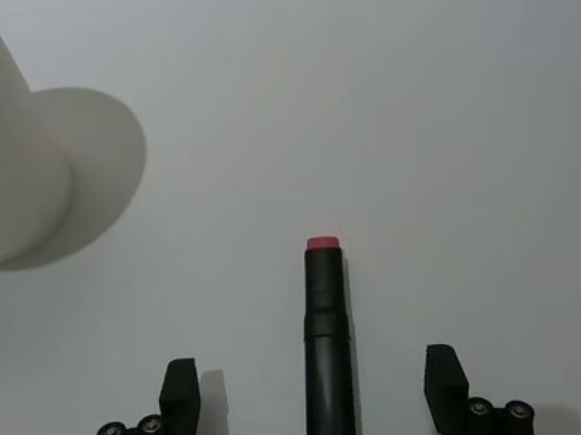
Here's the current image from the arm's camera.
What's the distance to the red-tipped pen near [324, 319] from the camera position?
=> 19 centimetres
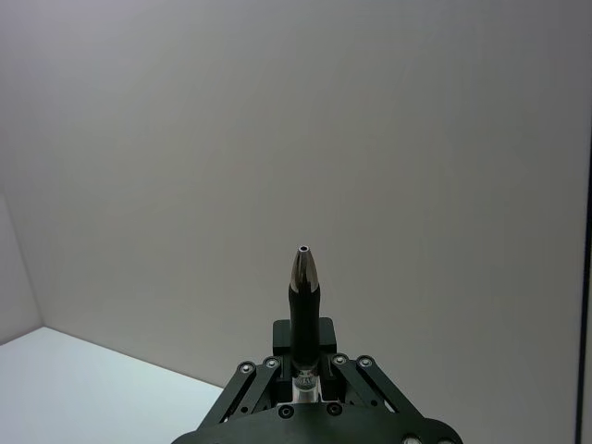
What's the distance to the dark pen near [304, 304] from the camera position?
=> 14 centimetres
